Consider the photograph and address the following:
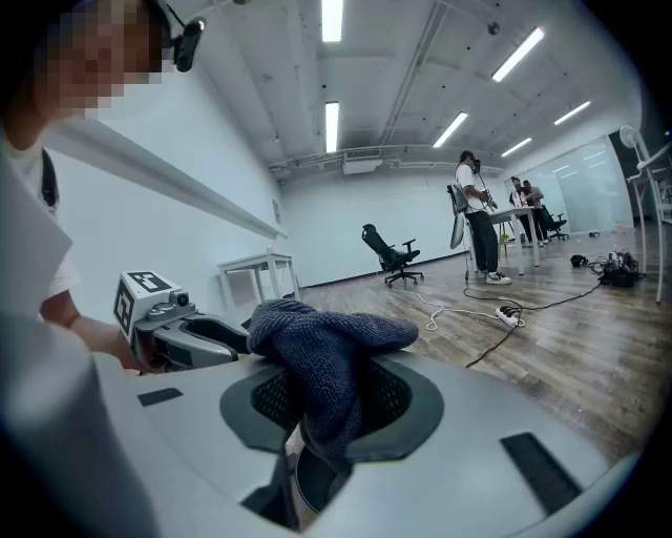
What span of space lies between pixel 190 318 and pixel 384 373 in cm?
24.4

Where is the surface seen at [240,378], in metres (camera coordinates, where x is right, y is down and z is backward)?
(-0.038, 0.046, -0.052)

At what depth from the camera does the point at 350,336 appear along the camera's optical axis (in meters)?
0.08

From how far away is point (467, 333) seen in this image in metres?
0.73

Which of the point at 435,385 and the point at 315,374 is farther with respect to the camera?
the point at 315,374

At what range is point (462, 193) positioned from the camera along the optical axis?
4.702ft

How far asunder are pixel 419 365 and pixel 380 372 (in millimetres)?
19

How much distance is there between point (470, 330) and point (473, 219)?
1437mm

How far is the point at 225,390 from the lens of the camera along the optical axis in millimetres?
41

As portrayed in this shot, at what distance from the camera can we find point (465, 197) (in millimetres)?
1421

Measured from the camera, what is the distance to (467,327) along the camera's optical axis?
2.587 ft

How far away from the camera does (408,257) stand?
231.8 cm

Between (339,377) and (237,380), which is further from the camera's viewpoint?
(339,377)

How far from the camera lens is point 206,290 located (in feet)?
3.95

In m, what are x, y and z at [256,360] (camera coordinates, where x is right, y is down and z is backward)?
(-0.041, 0.050, -0.072)

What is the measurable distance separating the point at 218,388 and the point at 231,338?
0.16 metres

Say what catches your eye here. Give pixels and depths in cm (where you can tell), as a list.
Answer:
- bin (314, 484)
- cloth (326, 357): 7.3 cm

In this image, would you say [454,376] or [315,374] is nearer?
[454,376]
